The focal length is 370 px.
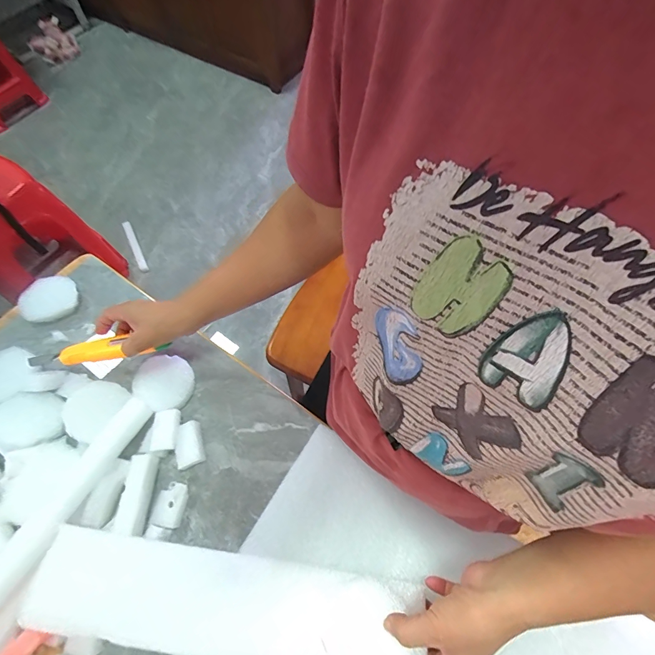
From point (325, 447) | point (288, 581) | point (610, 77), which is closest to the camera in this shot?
point (610, 77)

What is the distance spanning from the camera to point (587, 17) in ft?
0.416

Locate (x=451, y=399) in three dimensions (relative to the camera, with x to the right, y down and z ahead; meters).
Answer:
(0.073, 0.043, 0.220)

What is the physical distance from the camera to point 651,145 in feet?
0.414

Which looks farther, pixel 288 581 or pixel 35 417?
pixel 35 417

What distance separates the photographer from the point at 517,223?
0.515ft

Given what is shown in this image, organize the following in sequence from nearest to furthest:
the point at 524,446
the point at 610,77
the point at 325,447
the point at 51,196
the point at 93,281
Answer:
the point at 610,77, the point at 524,446, the point at 325,447, the point at 93,281, the point at 51,196

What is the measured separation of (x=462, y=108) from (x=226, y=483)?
0.446 metres

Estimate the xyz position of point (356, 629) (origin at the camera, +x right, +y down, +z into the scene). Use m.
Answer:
(0.026, 0.267, 0.320)

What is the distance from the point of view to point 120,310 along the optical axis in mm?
455

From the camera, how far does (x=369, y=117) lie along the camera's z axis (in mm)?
189

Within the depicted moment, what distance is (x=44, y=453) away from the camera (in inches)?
17.31

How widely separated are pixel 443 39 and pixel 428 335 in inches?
5.05

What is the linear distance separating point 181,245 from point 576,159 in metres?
1.668

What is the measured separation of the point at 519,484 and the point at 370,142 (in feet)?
0.687

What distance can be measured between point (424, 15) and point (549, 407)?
0.579 ft

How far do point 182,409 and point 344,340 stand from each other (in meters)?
0.322

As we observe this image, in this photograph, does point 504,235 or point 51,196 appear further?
point 51,196

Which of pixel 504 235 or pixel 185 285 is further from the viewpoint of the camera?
pixel 185 285

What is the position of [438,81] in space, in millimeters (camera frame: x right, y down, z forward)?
(46, -103, 160)

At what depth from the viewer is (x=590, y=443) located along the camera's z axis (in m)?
0.159

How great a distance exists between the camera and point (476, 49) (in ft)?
0.486

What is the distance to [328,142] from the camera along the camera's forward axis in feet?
0.838
